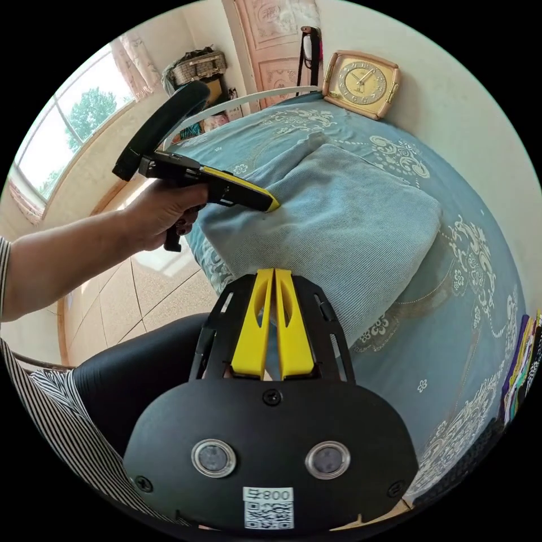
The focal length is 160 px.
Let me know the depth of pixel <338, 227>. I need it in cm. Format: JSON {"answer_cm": 21.4}
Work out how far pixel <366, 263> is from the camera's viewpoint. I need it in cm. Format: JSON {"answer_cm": 17.7}
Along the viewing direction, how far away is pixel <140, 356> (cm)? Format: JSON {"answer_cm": 18.0}
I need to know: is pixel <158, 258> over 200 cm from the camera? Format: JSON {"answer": false}
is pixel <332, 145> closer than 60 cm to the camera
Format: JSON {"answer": true}
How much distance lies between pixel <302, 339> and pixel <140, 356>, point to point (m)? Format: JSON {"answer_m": 0.265}
